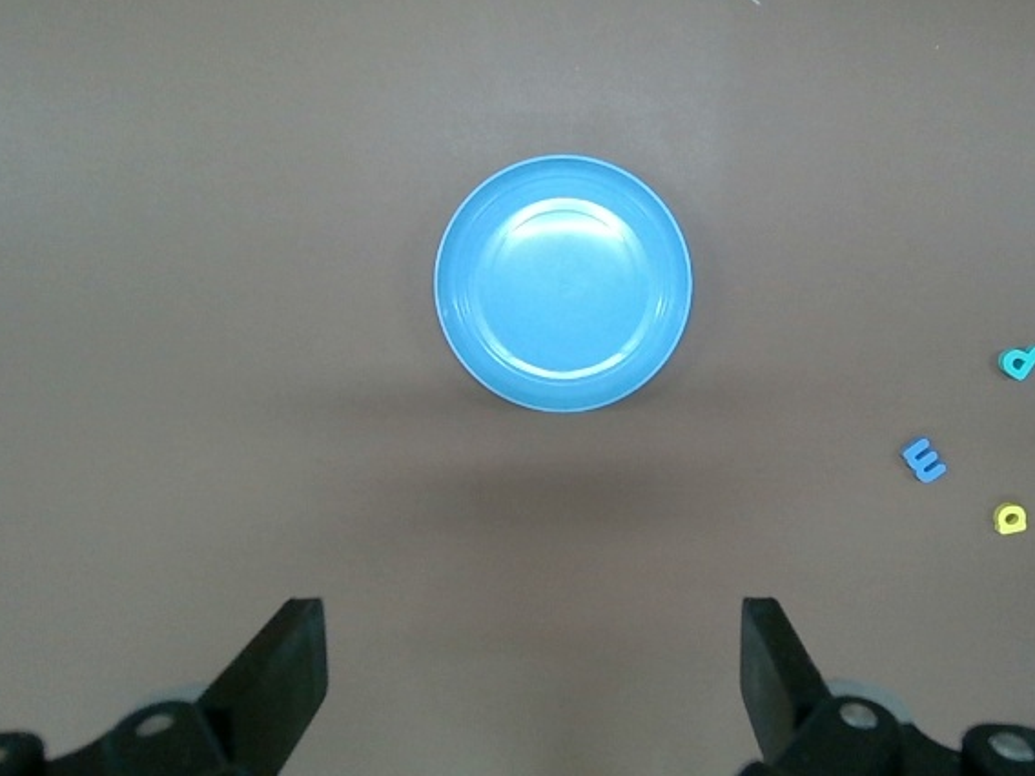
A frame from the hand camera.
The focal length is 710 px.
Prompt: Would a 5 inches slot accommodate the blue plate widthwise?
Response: no

